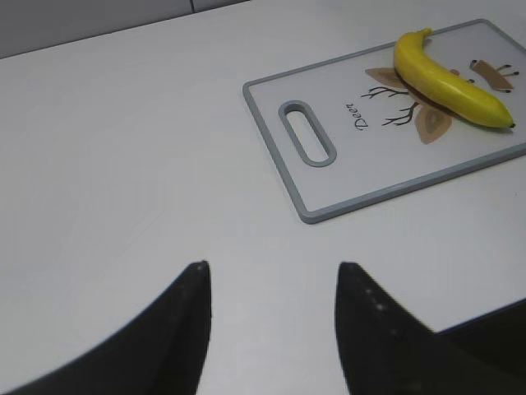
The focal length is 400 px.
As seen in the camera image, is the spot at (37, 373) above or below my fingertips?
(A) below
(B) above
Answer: (A)
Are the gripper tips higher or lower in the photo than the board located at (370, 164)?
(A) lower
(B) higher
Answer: (A)
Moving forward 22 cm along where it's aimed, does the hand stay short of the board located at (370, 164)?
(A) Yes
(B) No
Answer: (A)
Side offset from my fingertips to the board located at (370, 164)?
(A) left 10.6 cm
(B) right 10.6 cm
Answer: (B)
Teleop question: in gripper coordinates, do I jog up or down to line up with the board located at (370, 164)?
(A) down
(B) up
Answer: (A)
